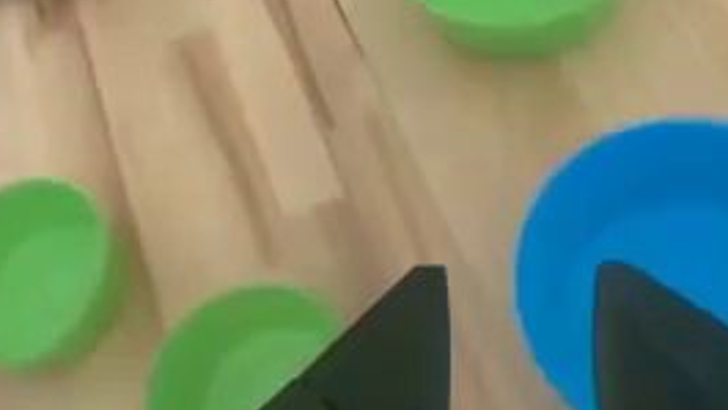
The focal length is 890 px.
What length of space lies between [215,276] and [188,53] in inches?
6.99

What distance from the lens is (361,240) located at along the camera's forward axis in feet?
1.83

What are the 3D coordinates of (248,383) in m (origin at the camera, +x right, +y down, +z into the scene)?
(-0.065, 0.103, 0.533)

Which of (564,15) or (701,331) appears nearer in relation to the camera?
(701,331)

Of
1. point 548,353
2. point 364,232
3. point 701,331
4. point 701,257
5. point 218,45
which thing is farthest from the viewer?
point 218,45

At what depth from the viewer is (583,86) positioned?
1.307 ft

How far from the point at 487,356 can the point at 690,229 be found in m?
0.20

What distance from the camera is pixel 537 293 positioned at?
0.32 meters

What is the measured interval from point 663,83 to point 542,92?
0.05 m

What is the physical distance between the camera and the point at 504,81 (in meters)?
0.41

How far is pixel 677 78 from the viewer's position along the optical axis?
1.274 ft

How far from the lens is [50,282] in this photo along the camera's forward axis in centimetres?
58.8

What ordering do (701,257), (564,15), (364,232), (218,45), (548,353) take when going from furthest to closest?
(218,45)
(364,232)
(564,15)
(701,257)
(548,353)

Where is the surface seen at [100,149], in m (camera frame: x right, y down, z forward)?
(-0.181, -0.039, 0.635)

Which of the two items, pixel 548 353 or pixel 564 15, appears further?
pixel 564 15

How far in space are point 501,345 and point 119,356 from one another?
0.23m

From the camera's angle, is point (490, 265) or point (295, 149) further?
point (295, 149)

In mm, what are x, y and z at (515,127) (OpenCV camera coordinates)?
(69, -35, 398)

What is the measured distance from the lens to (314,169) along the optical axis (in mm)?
588

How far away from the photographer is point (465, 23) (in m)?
0.38

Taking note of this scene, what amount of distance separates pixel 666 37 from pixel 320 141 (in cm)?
26.2

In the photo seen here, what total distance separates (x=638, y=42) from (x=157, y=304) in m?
0.34

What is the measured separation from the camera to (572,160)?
0.33 meters
